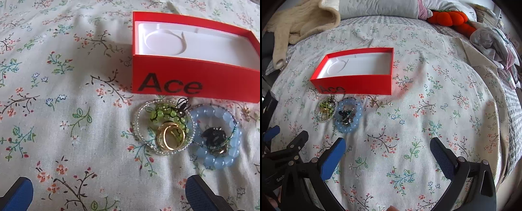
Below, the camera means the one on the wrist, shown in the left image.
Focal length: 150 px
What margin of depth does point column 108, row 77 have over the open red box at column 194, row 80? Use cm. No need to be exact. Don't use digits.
Three centimetres.
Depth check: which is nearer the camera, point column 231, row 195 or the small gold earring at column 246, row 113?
Point column 231, row 195.
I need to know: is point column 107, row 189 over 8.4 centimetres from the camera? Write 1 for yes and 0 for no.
1
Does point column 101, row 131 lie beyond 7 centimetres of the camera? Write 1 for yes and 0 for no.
1
